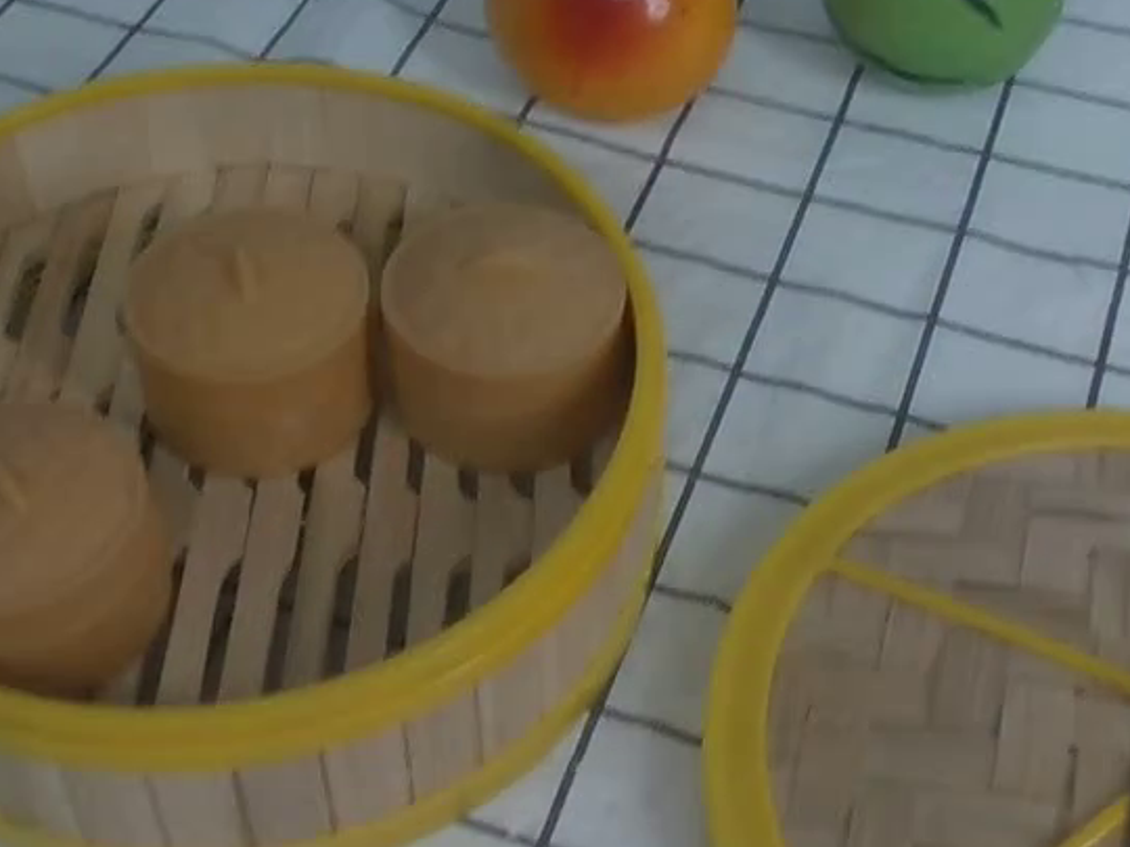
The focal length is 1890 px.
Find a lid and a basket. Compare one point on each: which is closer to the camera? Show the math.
Lid: pixel (245, 281), depth ~ 47.5 cm
Basket: pixel (237, 772), depth ~ 40.1 cm
Depths: 40.1 < 47.5
Answer: basket
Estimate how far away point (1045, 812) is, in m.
0.411
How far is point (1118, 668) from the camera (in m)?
0.433
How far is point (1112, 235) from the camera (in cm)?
58.2
